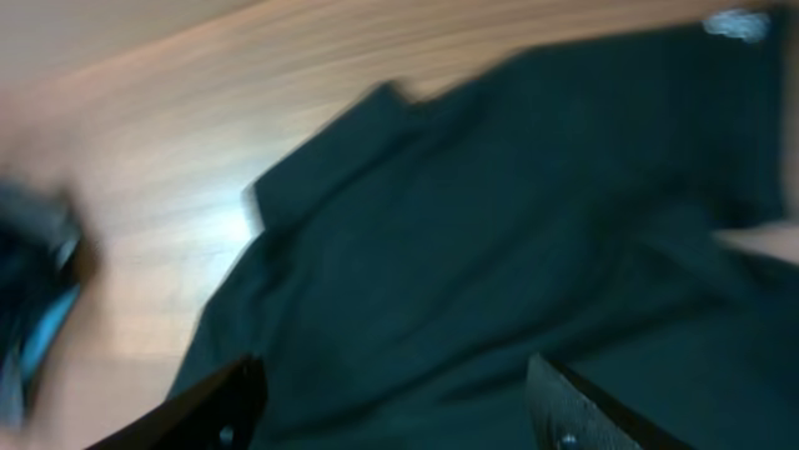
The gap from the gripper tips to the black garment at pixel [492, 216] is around twenty-four centimetres.
